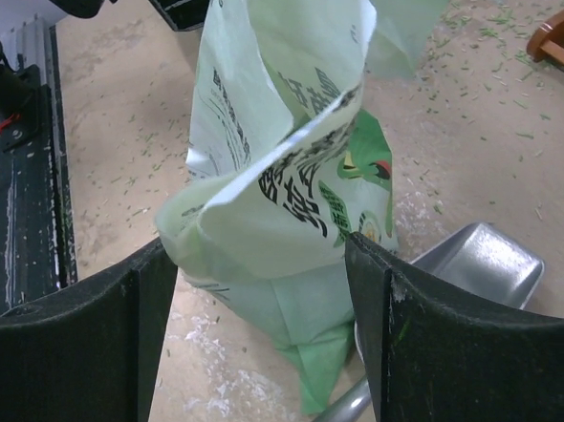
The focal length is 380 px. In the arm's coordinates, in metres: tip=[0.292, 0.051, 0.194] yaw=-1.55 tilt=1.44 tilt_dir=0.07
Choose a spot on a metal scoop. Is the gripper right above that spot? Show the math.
Metal scoop: pixel (478, 258)
Spot straight below the gripper: (325, 316)
Error right in the image ≈ 0.110 m
Error up in the image ≈ 0.041 m
Image right, in the arm's axes = (cos(yaw), sin(yaw)) = (cos(-1.55), sin(-1.55)) = (0.021, -1.000)
Image up, in the arm's axes = (-sin(yaw), cos(yaw)) = (1.000, 0.021)
Move = error right × image right + error up × image up = 0.110 × (0.021, -1.000) + 0.041 × (1.000, 0.021) = (0.043, -0.109) m
New position = tip + move = (0.292, 0.051) + (0.043, -0.109) = (0.335, -0.058) m
Distance to move = √(0.043² + (-0.109)²) = 0.117 m
Lined up (within 0.02 m)? 0.117 ≥ 0.02, so no
